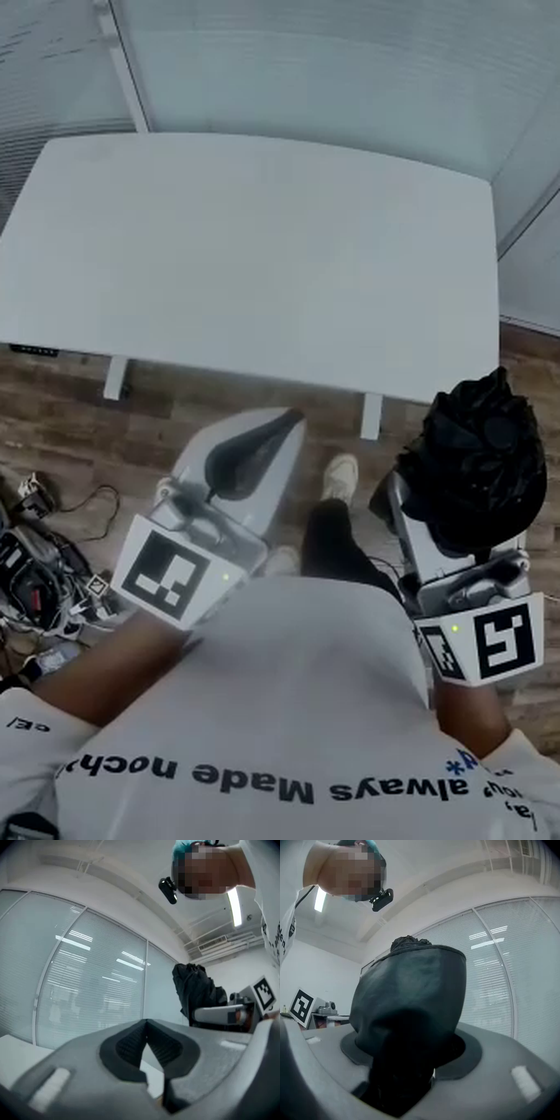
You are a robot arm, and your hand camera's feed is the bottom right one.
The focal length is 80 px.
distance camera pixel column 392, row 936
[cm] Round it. 178cm
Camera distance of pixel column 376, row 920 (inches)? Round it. 76in
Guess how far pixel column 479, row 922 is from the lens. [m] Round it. 0.85m
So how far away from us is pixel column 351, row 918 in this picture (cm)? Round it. 162cm
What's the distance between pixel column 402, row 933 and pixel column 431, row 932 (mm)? 699mm
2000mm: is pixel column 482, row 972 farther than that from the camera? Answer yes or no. No
